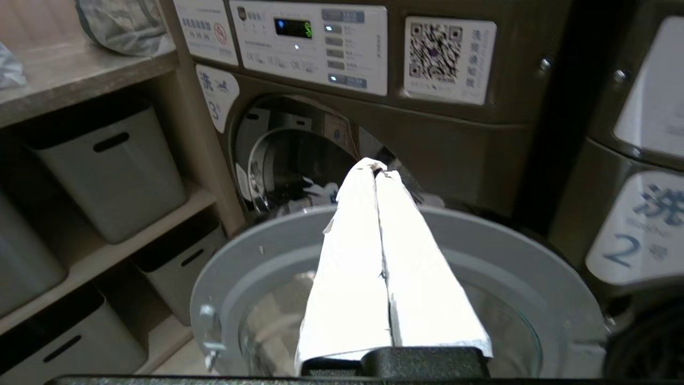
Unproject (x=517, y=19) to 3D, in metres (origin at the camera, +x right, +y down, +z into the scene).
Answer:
(0.166, -0.165, 0.330)

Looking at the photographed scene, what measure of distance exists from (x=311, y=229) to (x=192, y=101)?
1.947 feet

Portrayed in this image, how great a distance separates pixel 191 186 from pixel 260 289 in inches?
28.56

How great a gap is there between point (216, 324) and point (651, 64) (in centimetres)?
53.1

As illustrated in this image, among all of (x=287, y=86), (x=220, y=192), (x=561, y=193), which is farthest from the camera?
(x=220, y=192)

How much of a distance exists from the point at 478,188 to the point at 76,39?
104.9 centimetres

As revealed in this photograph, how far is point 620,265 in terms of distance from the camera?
37.8cm

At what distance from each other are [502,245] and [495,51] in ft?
0.64

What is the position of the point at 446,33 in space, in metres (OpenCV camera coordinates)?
(0.111, -0.170, 0.370)

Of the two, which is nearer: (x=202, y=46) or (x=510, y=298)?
(x=510, y=298)

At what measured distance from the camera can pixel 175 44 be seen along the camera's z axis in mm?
726

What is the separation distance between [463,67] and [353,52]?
14.1 centimetres

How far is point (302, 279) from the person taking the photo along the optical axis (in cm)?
39.1

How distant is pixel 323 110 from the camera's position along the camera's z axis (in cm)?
53.9

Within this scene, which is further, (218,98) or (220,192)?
(220,192)

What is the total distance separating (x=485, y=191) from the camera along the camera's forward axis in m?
0.46

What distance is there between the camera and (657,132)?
11.77 inches

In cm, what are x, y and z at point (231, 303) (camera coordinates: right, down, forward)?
(-13.9, 13.7, 43.7)

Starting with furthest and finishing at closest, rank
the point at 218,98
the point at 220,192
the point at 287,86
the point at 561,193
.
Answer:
the point at 220,192 > the point at 218,98 > the point at 287,86 > the point at 561,193

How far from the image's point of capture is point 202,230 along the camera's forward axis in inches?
41.97

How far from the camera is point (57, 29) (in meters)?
0.94

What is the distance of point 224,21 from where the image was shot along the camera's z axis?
56.8 centimetres

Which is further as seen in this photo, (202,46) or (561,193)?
(202,46)
